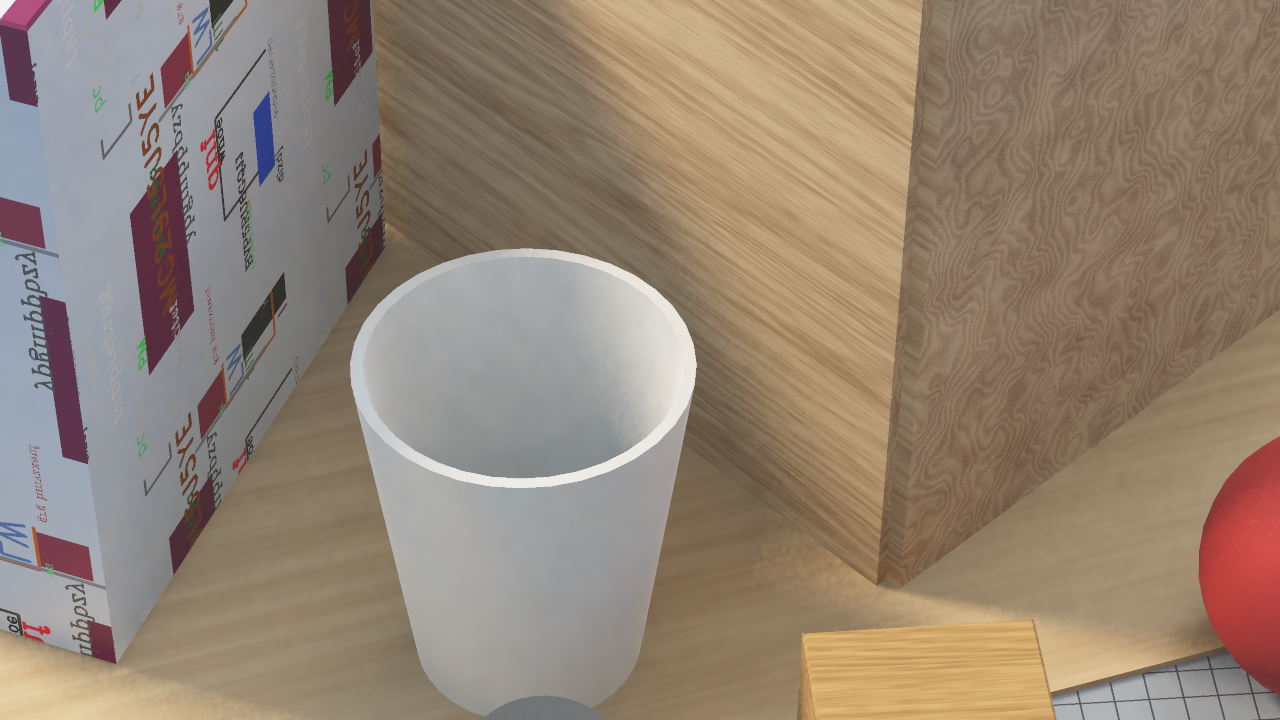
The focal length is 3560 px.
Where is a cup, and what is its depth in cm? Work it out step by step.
Pixel: (521, 409)
Edges: (378, 492), (677, 467)
Apparent size = √((677 − 378)² + (492 − 467)²) = 300 px
Actual size ≈ 7.0 cm
Distance from the camera = focal length × actual size ÷ apparent size = 3560 × 7.0 ÷ 300 = 83.1 cm
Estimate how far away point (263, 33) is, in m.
0.87
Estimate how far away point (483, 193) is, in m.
0.96
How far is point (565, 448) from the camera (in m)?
0.89
